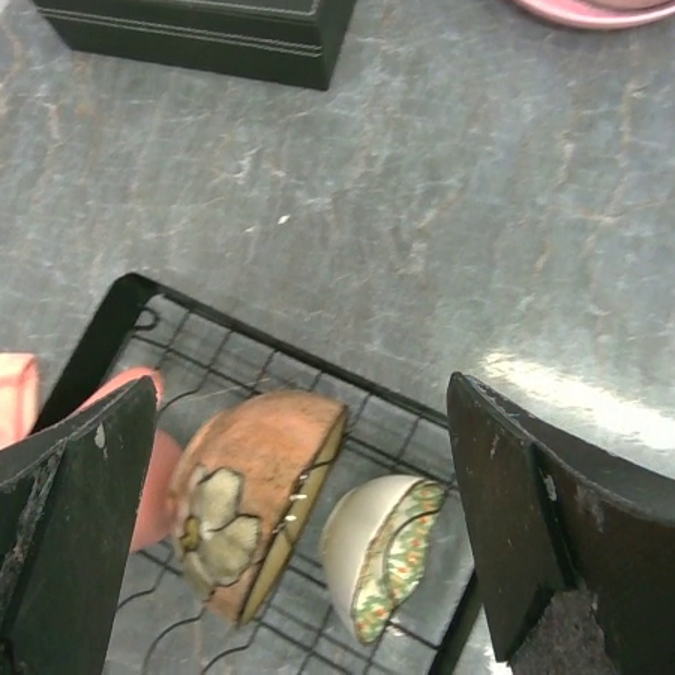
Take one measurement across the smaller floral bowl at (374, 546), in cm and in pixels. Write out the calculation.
Physical size ≈ 8.3 cm
Opposite edges: (351, 631), (394, 476)
Size in the image = √((394 − 351)² + (631 − 476)²) = 161 px
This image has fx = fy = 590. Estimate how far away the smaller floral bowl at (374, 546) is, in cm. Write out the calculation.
Distance = focal length × physical size ÷ size in the image = 590 × 8.3 ÷ 161 = 30.4 cm
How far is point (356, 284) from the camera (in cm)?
43.0
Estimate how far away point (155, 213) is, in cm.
47.1
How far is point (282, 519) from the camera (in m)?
0.263
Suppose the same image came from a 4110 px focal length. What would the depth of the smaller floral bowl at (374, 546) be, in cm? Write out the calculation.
Distance = focal length × physical size ÷ size in the image = 4110 × 8.3 ÷ 161 = 211.9 cm
